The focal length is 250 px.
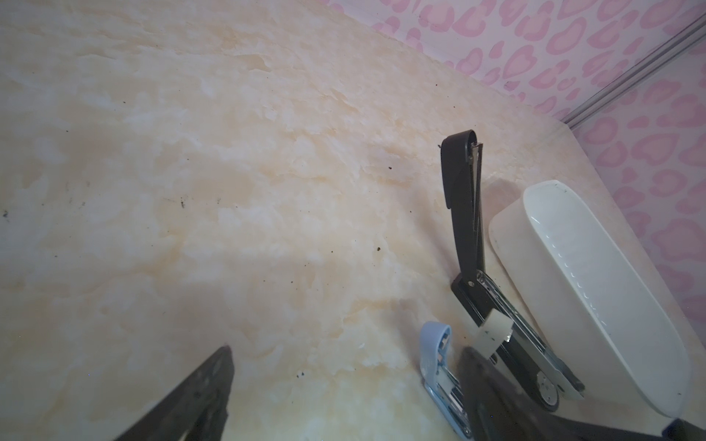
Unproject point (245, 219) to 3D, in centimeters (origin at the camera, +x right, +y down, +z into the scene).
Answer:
(-8.6, 0.0, 21.7)

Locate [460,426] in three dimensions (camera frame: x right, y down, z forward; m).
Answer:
(0.098, 0.161, 0.205)

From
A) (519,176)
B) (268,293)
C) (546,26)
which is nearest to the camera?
(268,293)

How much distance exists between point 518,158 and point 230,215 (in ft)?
1.767

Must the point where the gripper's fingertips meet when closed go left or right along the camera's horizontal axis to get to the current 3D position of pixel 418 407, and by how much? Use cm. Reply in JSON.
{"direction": "right", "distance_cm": 6.3}

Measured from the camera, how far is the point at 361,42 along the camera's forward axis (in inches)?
17.29

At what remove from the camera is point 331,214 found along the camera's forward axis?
0.255 meters

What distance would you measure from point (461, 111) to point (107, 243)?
54.3 centimetres

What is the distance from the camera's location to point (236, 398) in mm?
162

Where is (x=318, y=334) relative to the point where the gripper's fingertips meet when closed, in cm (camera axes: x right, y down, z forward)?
(-2.0, 3.6, 10.5)

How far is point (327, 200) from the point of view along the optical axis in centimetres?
26.1

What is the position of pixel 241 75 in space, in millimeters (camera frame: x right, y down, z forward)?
(-120, -159, 289)

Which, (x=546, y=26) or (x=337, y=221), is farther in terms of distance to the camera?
(x=546, y=26)

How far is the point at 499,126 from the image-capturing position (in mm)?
521

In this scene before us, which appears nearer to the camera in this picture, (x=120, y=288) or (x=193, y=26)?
(x=120, y=288)

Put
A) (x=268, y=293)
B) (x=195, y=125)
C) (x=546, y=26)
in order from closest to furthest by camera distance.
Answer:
(x=268, y=293) → (x=195, y=125) → (x=546, y=26)

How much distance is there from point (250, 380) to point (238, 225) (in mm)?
110

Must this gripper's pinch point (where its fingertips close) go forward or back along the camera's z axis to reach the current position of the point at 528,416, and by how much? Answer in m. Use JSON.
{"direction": "back", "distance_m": 0.033}

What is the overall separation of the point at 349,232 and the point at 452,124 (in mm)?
319

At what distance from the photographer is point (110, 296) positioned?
15.9cm

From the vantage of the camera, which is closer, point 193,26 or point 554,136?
point 193,26

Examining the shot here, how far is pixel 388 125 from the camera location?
36.3cm

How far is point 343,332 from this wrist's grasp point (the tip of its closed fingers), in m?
0.121

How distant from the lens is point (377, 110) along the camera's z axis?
369 millimetres

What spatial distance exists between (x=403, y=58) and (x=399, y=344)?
1.571 feet

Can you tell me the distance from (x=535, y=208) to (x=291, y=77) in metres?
0.408

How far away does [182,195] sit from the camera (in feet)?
0.670
